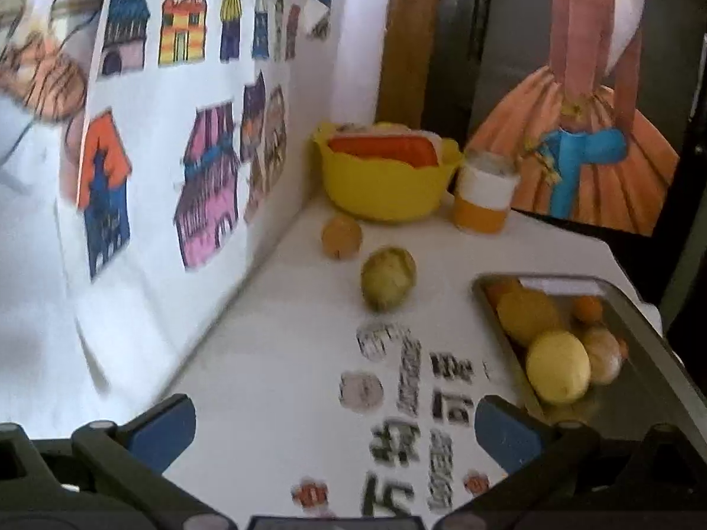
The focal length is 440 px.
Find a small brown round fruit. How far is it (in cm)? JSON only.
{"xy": [342, 235], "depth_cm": 47.7}
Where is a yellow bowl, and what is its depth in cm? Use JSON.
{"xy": [375, 190], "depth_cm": 53.1}
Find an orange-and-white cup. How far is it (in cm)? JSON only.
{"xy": [487, 181], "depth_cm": 54.7}
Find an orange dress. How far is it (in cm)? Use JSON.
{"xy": [622, 195], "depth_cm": 91.9}
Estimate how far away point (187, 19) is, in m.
0.201
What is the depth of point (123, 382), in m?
0.221
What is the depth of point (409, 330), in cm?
39.8
